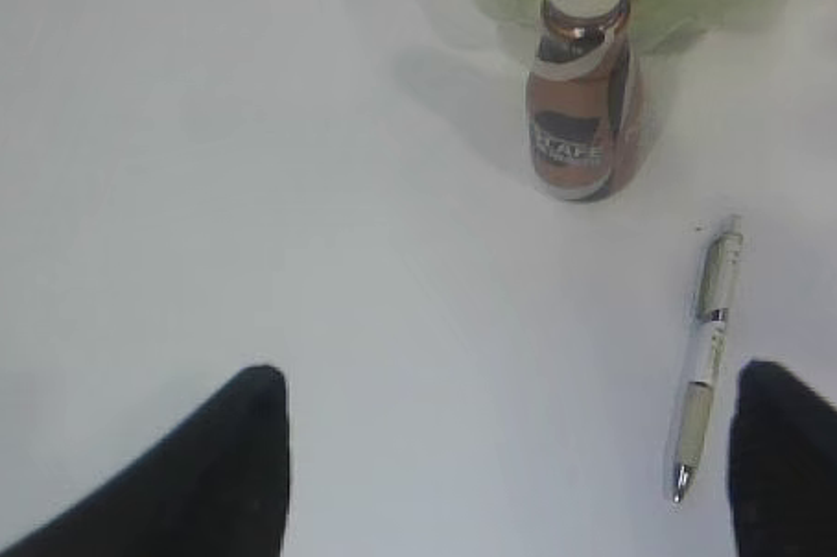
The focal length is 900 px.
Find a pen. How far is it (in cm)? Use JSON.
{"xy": [718, 284], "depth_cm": 45.3}
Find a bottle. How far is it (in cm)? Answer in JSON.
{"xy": [583, 82], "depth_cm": 39.8}
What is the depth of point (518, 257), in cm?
47.7
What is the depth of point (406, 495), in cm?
42.5
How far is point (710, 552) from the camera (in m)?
0.403
